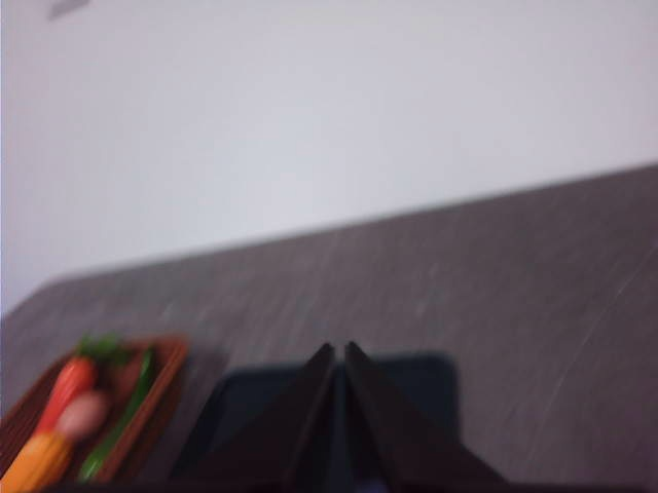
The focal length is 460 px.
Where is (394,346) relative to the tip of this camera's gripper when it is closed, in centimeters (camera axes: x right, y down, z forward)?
(6.2, 8.2, 38.7)

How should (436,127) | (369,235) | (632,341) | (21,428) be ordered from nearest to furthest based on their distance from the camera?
(632,341) → (21,428) → (436,127) → (369,235)

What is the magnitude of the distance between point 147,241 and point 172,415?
468 mm

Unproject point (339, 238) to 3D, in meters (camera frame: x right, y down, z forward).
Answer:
(0.004, -0.011, 0.769)

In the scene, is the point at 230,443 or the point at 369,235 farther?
the point at 369,235

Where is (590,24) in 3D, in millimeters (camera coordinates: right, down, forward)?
(323, -282, 592)

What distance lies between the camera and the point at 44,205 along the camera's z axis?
89.1cm

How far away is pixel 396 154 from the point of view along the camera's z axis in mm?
725

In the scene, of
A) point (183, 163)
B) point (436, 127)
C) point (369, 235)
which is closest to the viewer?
point (436, 127)

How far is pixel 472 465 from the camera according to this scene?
69mm

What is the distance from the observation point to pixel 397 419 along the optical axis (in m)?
0.08

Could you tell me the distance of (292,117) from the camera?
2.362 feet

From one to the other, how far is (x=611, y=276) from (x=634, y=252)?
54 mm

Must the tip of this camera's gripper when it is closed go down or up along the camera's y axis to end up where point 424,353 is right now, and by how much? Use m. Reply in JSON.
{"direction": "down", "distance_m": 0.083}

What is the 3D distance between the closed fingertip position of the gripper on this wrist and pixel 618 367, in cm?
38.0

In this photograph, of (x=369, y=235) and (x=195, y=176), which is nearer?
(x=369, y=235)

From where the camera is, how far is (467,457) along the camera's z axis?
0.07 meters

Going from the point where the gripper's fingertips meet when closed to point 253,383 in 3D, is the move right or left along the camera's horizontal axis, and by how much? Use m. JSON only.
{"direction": "left", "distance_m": 0.095}

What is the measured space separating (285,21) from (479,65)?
276 millimetres

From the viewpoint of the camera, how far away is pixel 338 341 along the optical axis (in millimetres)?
544

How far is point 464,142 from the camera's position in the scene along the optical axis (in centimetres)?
69.8

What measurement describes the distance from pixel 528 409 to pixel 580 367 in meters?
0.07

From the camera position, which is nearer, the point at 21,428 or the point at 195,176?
the point at 21,428

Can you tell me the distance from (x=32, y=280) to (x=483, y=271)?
0.94 meters

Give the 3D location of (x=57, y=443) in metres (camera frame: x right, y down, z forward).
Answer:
(-0.271, 0.192, 0.449)

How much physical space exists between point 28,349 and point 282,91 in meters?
0.58

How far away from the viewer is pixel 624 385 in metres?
0.39
